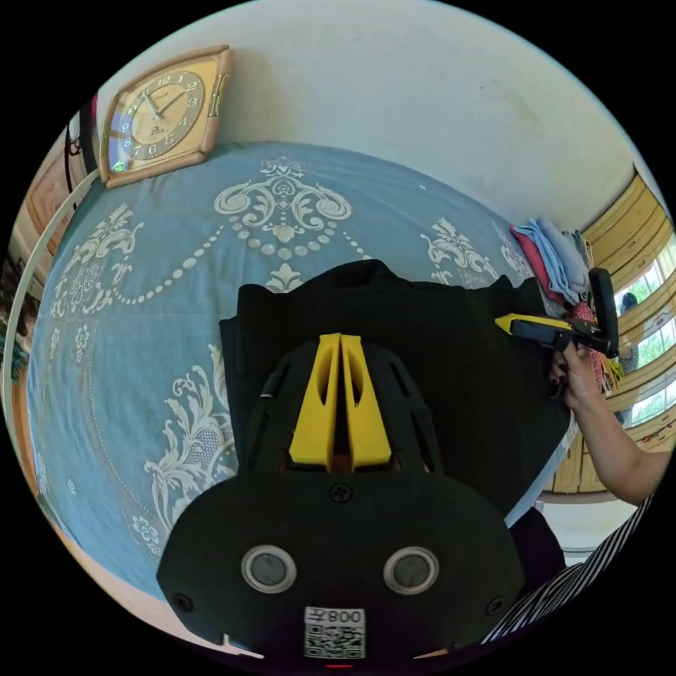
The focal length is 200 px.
| depth of point (331, 248) | 28.4cm |
| camera-nearest of point (358, 222) and point (436, 195) | point (358, 222) |
| point (193, 211) depth | 24.3cm |
| farthest of point (431, 250) and point (451, 185) | point (451, 185) |
| point (298, 178) depth value | 32.8cm |
| point (298, 178)–point (358, 222) distance | 17.9cm |
